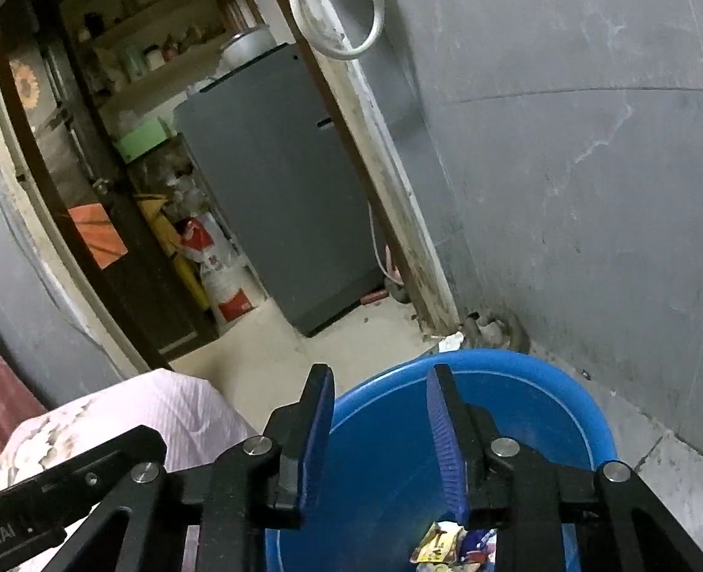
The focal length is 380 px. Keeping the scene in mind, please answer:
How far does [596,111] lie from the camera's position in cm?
35.3

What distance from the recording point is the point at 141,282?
140.2cm

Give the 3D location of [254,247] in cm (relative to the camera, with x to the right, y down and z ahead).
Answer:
(-28.7, -11.3, 108.4)

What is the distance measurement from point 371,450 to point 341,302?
917 mm

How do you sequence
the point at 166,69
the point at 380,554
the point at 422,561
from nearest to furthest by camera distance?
the point at 380,554, the point at 422,561, the point at 166,69

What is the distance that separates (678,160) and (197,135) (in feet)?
3.451

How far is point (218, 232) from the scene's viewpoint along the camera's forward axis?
157.7 cm

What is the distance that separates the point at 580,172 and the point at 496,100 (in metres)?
0.178

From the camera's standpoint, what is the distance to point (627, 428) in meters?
0.532

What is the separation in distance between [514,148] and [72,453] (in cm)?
70.1

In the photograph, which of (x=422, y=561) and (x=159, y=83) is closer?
(x=422, y=561)

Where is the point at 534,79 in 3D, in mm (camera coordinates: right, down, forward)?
(245, -282, 415)

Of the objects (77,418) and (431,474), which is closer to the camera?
(77,418)

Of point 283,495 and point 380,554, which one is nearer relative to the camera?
point 283,495

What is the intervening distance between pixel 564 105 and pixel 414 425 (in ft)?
1.428

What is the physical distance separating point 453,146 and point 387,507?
640 mm

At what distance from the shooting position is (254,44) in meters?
1.007

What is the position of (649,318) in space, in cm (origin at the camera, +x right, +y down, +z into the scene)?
(44.4, 5.2, 43.5)

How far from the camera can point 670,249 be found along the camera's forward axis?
348mm

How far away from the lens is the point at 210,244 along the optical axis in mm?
1540

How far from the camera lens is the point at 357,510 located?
0.332 m

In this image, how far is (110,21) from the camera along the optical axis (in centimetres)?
129.9

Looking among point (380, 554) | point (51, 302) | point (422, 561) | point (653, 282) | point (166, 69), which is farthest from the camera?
point (166, 69)
